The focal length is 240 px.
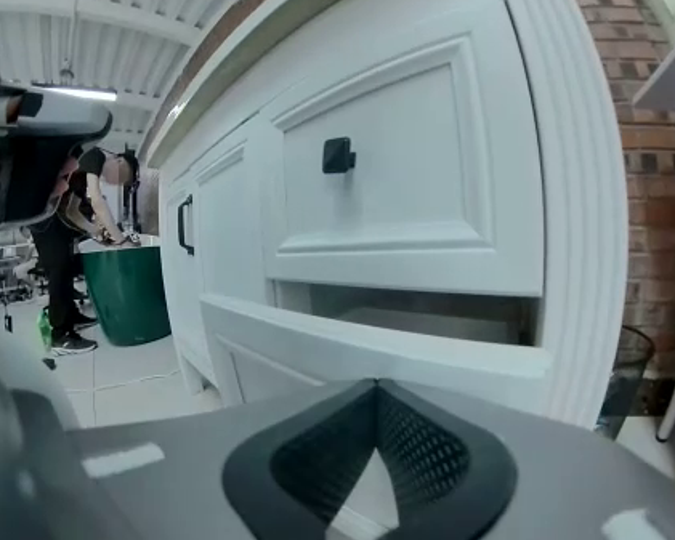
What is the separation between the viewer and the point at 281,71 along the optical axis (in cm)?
26.2

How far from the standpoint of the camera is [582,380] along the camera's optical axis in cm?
10.5

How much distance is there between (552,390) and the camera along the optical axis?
0.391 ft

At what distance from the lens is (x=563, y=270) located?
0.365ft

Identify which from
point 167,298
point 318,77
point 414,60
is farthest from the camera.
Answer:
point 167,298

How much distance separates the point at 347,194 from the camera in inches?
8.59

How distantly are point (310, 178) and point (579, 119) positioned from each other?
0.237 meters

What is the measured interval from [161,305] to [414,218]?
1537mm

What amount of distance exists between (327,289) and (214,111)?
16.19 inches

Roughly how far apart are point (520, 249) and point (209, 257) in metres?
0.488

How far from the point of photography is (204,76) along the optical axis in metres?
0.334

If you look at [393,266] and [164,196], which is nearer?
[393,266]

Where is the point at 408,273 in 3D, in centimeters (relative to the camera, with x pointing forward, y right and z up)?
(18.4, 5.5, -0.3)

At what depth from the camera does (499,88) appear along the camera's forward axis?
119 millimetres

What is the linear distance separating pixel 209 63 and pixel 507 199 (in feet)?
1.613

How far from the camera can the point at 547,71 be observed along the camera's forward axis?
94 millimetres

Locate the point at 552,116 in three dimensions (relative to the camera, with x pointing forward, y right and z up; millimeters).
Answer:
(100, 133, 100)

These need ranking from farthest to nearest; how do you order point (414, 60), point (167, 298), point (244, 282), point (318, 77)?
point (167, 298) > point (244, 282) > point (318, 77) > point (414, 60)

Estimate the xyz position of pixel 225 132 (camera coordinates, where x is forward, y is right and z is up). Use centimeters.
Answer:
(37.1, -19.8, 22.9)

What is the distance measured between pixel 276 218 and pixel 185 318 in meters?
0.537

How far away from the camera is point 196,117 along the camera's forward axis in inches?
17.76

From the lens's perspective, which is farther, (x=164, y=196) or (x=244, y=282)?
(x=164, y=196)

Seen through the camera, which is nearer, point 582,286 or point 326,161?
point 582,286
